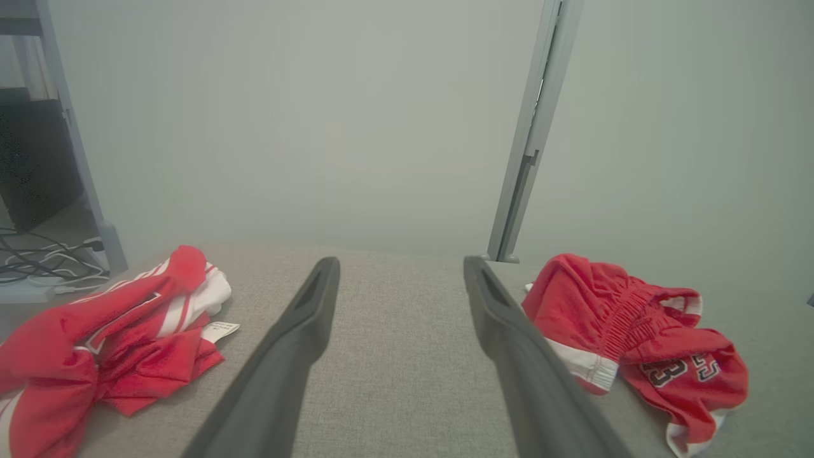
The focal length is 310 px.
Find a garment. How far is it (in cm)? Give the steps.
Pixel: (111, 348)
Edge pixels: (73, 302), (139, 408)
Span in the image = √((139 − 73)² + (408 − 302)²) = 125 px
Real span ≈ 8.4 cm
Distance = focal length × real span ÷ span in the image = 310 × 8.4 ÷ 125 = 20.8 cm
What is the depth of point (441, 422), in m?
0.218
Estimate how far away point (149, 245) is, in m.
0.707
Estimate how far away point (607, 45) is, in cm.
60.3
